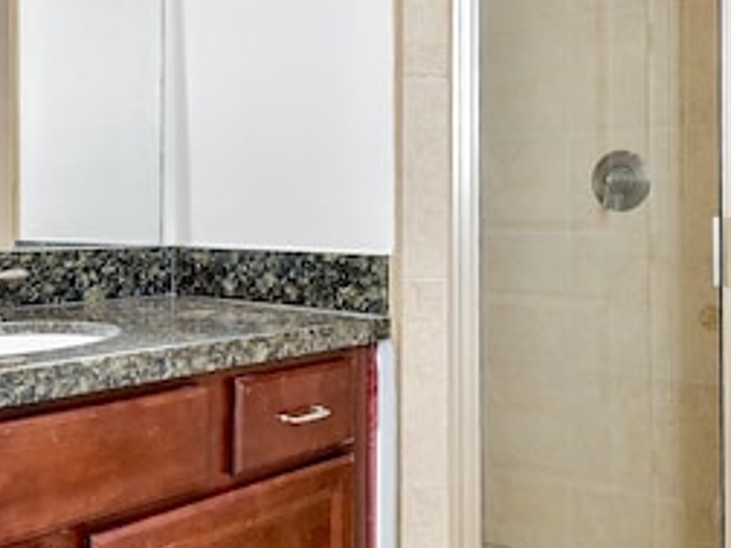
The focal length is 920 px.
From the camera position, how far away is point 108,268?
1866mm

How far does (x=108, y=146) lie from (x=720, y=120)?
1.22 metres

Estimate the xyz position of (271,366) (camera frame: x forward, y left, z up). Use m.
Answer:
(1.40, 0.14, -0.14)

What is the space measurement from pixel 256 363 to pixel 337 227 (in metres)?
0.38

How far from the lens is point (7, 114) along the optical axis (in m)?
1.73

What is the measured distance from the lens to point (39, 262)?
176 cm

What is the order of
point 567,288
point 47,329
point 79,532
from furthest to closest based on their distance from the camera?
1. point 567,288
2. point 47,329
3. point 79,532

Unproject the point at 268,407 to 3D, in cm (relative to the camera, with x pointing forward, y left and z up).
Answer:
(139, 14, -20)

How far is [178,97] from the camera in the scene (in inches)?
76.0

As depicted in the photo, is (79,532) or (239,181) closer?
(79,532)

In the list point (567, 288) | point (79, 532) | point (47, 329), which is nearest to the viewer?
point (79, 532)

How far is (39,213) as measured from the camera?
5.82 ft

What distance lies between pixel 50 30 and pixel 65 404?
3.09 feet

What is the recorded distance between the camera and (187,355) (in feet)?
4.12

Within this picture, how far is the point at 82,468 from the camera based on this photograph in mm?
1159

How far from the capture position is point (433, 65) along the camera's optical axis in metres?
1.51

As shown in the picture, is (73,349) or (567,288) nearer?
(73,349)

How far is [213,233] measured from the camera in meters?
1.88

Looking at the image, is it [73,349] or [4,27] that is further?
[4,27]

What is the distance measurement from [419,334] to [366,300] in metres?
0.12

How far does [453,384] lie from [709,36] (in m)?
0.84

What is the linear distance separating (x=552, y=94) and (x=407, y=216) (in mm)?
476

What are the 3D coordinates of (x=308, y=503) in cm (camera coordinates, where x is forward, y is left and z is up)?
(147, 9, -36)
